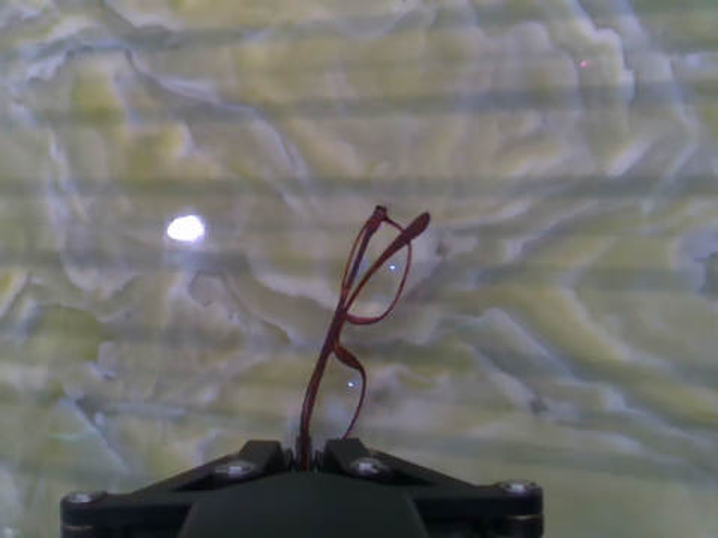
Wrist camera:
Input: camera to point [664, 178] distance pls
Output: The distance from the camera to point [664, 178] is 29.3 cm.
Input: what is distance of point [269, 304] to the camera
Output: The z-distance from the camera to point [269, 304] is 33.8 cm.
Input: Could you work out the distance between point [492, 35] and point [673, 369]?
Output: Point [673, 369] lies at a distance from point [492, 35] of about 16.5 cm.
Input: How far is point [551, 331] to point [329, 375]?
Output: The distance separating point [551, 331] and point [329, 375] is roughly 10.5 cm.
Input: Find the depth of point [551, 331].
Output: The image puts point [551, 331] at a depth of 30.3 cm.
Input: What's the depth to point [329, 375]?
Output: Seen from the camera, point [329, 375] lies at a depth of 32.9 cm.
Input: From where this photo was taken, how far away is point [673, 369]?
Output: Seen from the camera, point [673, 369] lies at a depth of 29.1 cm.
Input: Looking at this photo, what's the depth of point [373, 41]?
Output: Measured from the camera, point [373, 41] is 32.6 cm away.
